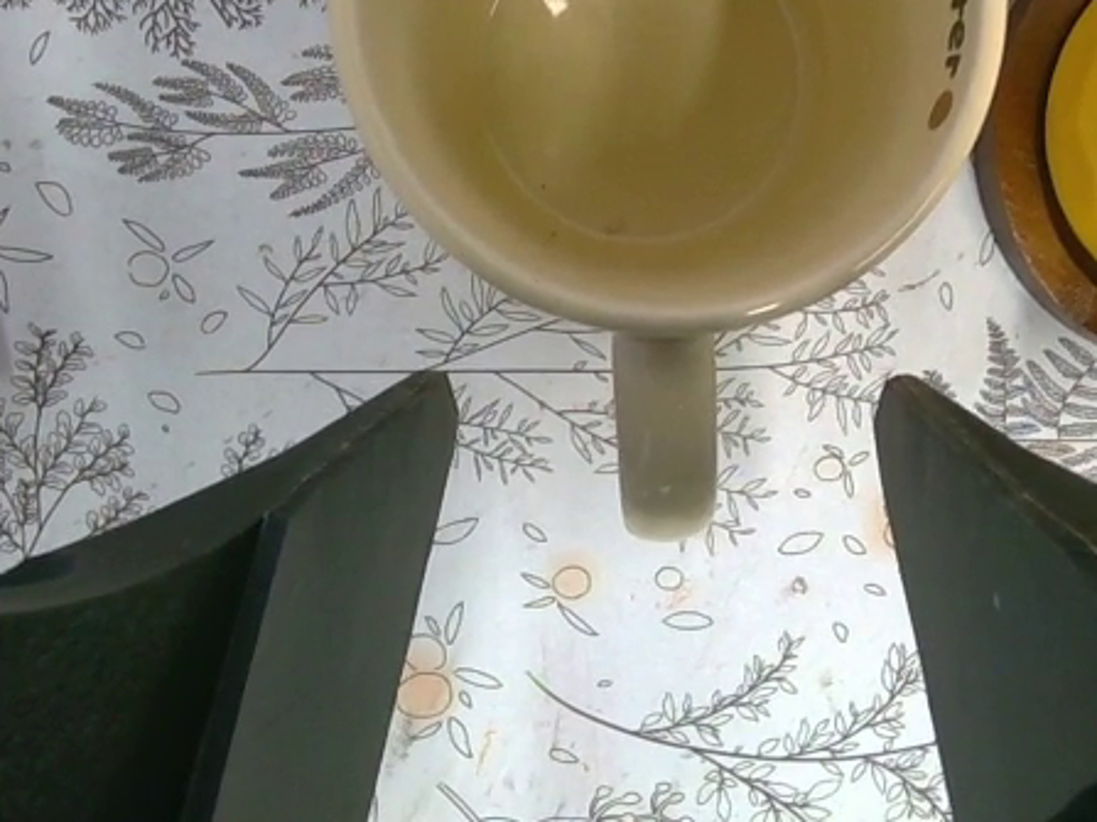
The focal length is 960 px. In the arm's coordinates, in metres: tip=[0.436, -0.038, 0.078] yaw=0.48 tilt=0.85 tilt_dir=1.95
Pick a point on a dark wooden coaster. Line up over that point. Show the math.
Dark wooden coaster: at (1081, 293)
Going straight down, the gripper lands at: (661, 394)
Error right in the image ≈ 0.101 m
Error up in the image ≈ 0.013 m
Image right, in the arm's axes = (cos(yaw), sin(yaw)) = (cos(0.48), sin(0.48)) = (0.887, 0.462)
Image up, in the arm's axes = (-sin(yaw), cos(yaw)) = (-0.462, 0.887)
Move = error right × image right + error up × image up = 0.101 × (0.887, 0.462) + 0.013 × (-0.462, 0.887) = (0.084, 0.058) m
Target = tip + move = (0.436, -0.038) + (0.084, 0.058) = (0.520, 0.020) m
Length of the move = √(0.084² + 0.058²) = 0.102 m
Lined up already (within 0.02 m)? 0.102 ≥ 0.02, so no
